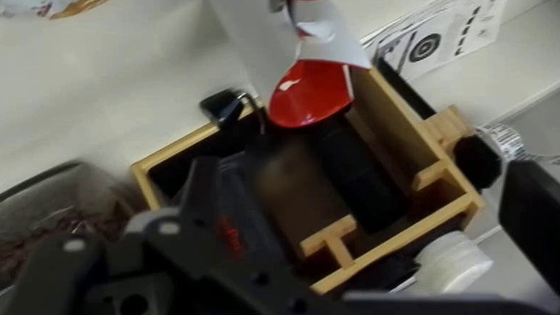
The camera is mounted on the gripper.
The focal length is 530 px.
The surface at x=81, y=1 is at a depth of 27.9 centimetres.
The distance from the wooden organizer located at x=407, y=242 to the surface at x=3, y=262 is 32.9 centimetres.
Between the surface at x=124, y=41 and the surface at x=88, y=128, the lens is nearest to the surface at x=124, y=41.
Judging by eye, the wooden organizer located at x=407, y=242 is 46.4 centimetres from the camera.
Between the surface at x=413, y=50 and the surface at x=324, y=67, the one more in the foreground is the surface at x=324, y=67.
In this image, the depth of the surface at x=151, y=162 is roughly 49.7 centimetres.
The distance of the surface at x=324, y=67 from the surface at x=81, y=1 is about 16.5 centimetres.
The estimated depth of the surface at x=3, y=262 from the camera is 40.9 centimetres.
